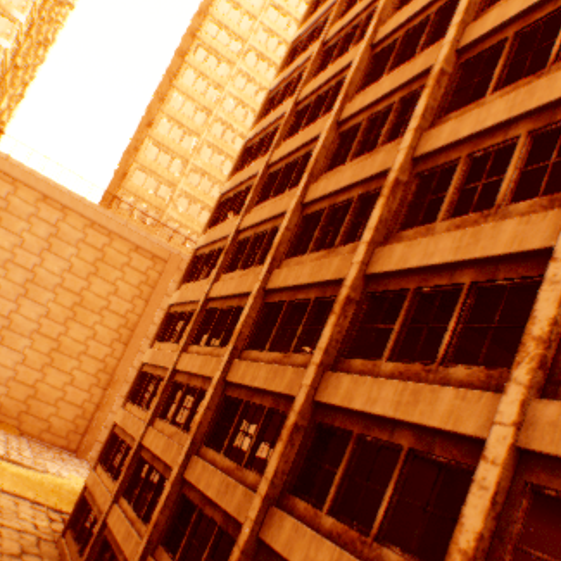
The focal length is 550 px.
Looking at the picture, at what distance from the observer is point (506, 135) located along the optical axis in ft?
36.4

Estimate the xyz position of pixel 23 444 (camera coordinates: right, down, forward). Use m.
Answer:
(-18.24, 11.63, 36.51)

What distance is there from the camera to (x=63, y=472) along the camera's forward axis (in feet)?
110

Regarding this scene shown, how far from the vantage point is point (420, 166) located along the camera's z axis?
1313cm

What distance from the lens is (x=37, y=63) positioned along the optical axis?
230 feet

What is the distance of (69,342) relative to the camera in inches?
1655

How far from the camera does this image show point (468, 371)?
28.7 feet

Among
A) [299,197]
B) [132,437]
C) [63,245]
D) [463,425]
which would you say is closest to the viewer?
[463,425]

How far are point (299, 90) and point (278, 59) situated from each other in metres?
43.2

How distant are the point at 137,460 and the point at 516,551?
584 inches

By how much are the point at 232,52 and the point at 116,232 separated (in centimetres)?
2759

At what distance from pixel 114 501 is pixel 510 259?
52.6 ft

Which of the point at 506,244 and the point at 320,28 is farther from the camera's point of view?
the point at 320,28

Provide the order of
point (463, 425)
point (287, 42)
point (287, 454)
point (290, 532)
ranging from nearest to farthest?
point (463, 425), point (290, 532), point (287, 454), point (287, 42)

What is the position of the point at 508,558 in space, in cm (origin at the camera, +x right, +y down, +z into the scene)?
(277, 343, 676)

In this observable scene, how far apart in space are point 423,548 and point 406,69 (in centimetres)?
1244

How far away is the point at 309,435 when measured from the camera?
448 inches

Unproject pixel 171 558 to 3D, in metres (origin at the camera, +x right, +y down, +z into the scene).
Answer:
(-2.88, 7.33, 13.65)

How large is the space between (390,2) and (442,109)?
27.2 ft

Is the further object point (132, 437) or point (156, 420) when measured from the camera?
point (132, 437)

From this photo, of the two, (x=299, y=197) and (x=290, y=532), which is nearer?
(x=290, y=532)

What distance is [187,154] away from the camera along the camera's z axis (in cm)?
5784

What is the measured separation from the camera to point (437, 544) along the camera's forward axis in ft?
42.6
